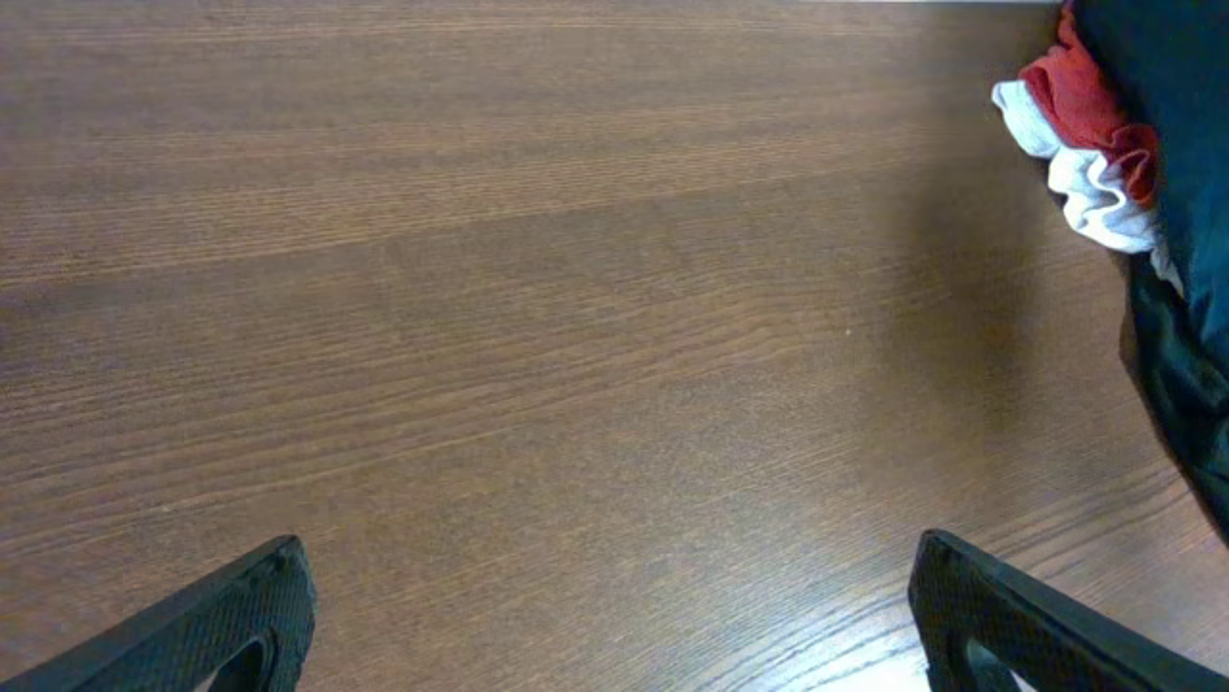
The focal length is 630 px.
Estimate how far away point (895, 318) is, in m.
0.388
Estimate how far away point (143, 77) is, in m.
0.290
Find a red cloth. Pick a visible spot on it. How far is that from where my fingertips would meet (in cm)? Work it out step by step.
Where the fingertips would meet: pixel (609, 568), depth ≈ 9.5 cm
Red cloth: pixel (1064, 79), depth ≈ 51.8 cm
Ahead = object depth - fingertip depth = 51.8 - 9.5 = 42.3 cm
Right of the fingertips ≈ 37.8 cm
Down from the fingertips ≈ -25.8 cm
Distance = √(ahead² + right² + down²) = √(42.3² + 37.8² + (-25.8)²) = 62.3 cm
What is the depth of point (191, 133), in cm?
28.8
